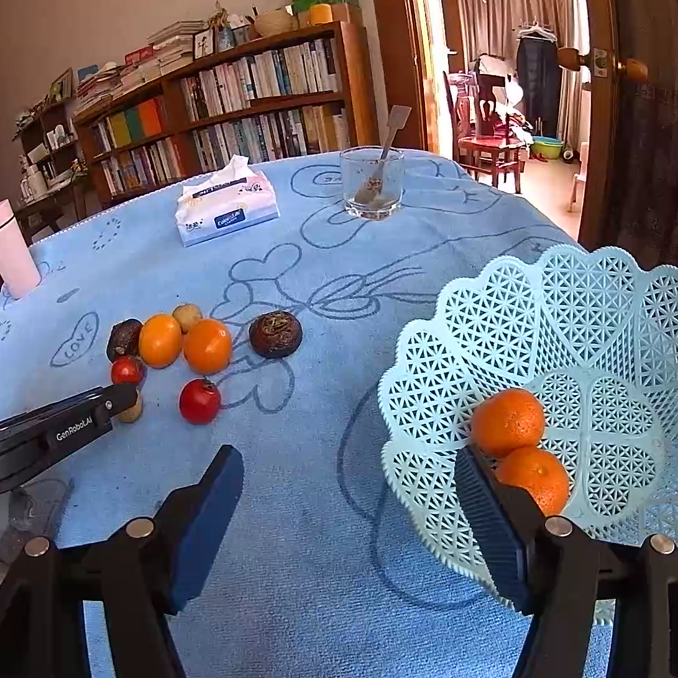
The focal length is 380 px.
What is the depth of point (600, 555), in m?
0.064
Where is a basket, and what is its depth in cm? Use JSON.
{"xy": [665, 425], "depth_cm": 15.9}
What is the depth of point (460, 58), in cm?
319.2
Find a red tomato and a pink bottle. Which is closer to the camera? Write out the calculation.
Red tomato: at (199, 403), depth ≈ 22.6 cm
Pink bottle: at (27, 282), depth ≈ 44.9 cm
Compare the depths: 22.6 < 44.9
Closer to the camera: red tomato
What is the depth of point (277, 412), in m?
0.235
